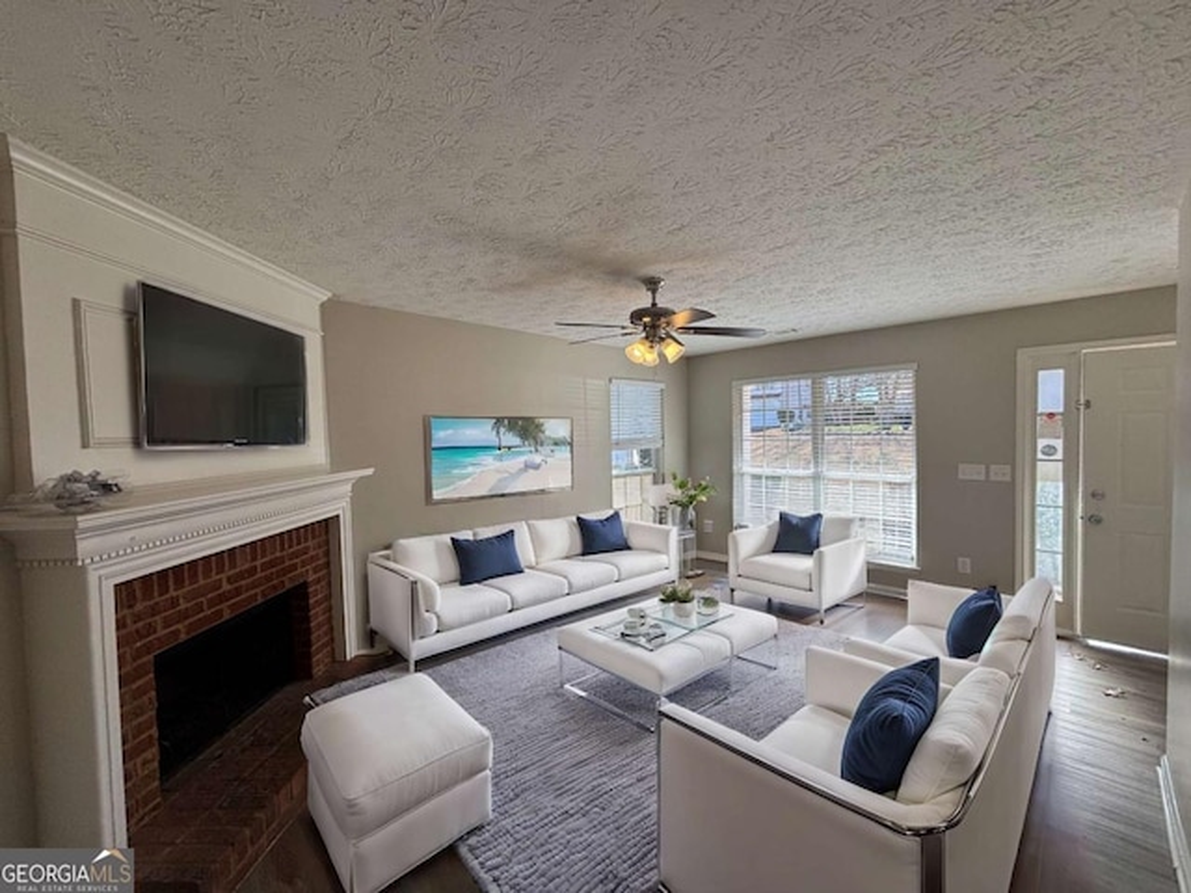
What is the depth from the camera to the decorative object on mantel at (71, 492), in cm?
167.3
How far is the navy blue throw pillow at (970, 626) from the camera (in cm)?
243.6
